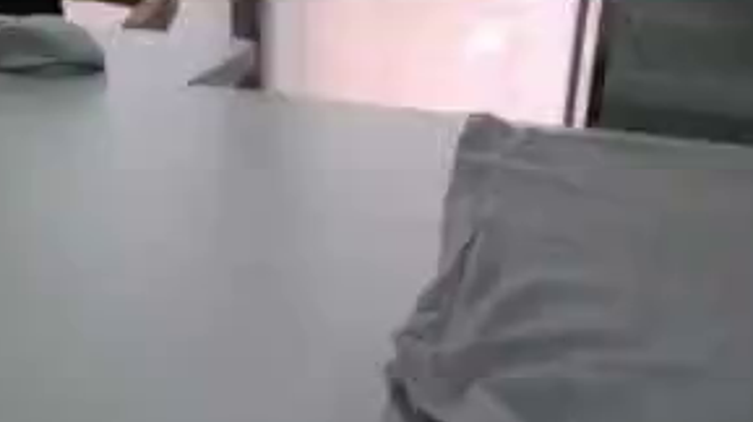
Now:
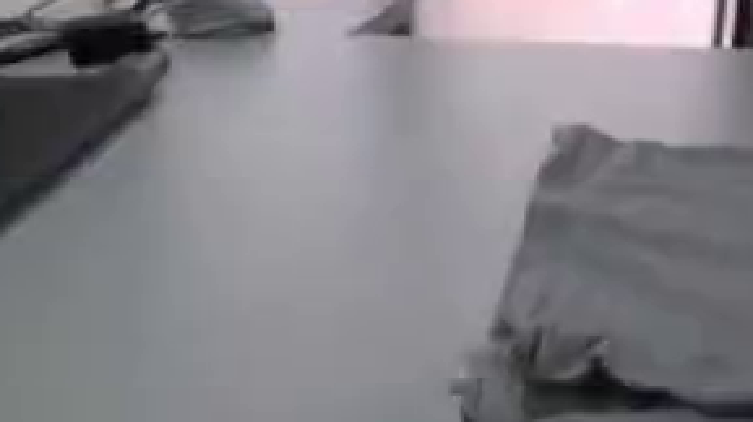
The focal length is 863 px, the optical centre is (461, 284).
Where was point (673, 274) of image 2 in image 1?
[549, 391]
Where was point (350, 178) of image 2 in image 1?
[177, 253]
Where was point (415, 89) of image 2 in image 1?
[261, 150]
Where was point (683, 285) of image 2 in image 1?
[561, 405]
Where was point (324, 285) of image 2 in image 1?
[132, 393]
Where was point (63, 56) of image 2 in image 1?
out of view
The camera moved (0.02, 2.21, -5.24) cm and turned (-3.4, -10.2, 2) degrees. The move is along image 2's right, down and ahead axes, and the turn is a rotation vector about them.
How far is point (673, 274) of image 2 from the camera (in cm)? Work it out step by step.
Same point in image 1: (549, 391)
Lens distortion: small
Corrected for the turn = (549, 391) rotated by (3.4, 10.2, -2) degrees = (711, 336)
Parallax in y = 336 - 274 = 62 px
Pixels from centre = 336 - 284 = 52 px
Depth = (focal length · move down - pixels from centre · move ahead) / parallax = (863 · 2.21 - 52 · (-5.24)) / 62 = (1907.23 - (-272.48)) / 62 = 2179.71 / 62 = 35.2 cm
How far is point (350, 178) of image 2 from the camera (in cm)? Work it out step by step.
Same point in image 1: (177, 253)
Lens distortion: small
Corrected for the turn = (177, 253) rotated by (3.4, 10.2, -2) degrees = (337, 211)
Parallax in y = 211 - 178 = 33 px
Pixels from centre = 211 - 284 = -73 px
Depth = (focal length · move down - pixels from centre · move ahead) / parallax = (863 · 2.21 - (-73) · (-5.24)) / 33 = (1907.23 - 382.52) / 33 = 1524.71 / 33 = 46.2 cm
